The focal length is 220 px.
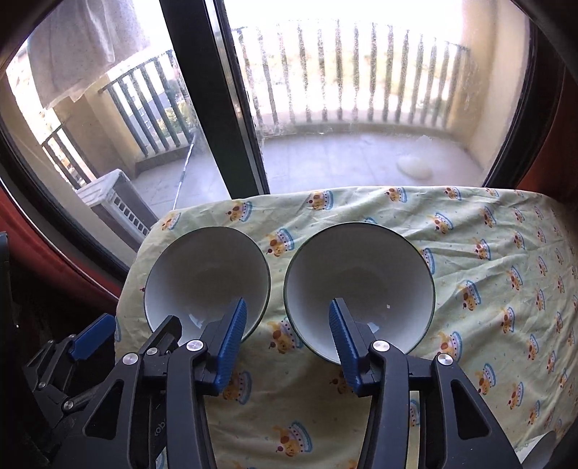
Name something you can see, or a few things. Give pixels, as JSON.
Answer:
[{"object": "yellow printed tablecloth", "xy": [487, 271]}]

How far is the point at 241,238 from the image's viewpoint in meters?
0.205

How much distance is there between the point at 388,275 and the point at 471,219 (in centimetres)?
21.8

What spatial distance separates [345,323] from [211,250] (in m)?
0.164

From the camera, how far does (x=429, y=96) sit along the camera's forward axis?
342 mm

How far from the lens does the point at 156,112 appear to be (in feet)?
4.908

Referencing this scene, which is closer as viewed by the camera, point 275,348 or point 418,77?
point 275,348

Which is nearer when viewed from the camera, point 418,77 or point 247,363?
point 247,363

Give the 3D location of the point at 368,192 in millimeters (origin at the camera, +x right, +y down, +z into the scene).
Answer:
(119, -80, 303)

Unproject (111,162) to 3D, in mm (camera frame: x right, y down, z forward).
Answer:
(-1670, -805, 1506)

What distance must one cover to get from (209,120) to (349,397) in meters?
0.446

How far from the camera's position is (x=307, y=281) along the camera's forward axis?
191mm

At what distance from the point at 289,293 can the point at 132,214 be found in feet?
4.608

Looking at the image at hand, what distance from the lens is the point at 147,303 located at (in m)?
0.178

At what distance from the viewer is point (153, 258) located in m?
0.277

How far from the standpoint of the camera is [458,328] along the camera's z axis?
187 millimetres

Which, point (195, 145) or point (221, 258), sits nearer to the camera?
point (221, 258)

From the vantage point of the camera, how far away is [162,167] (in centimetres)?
175.7
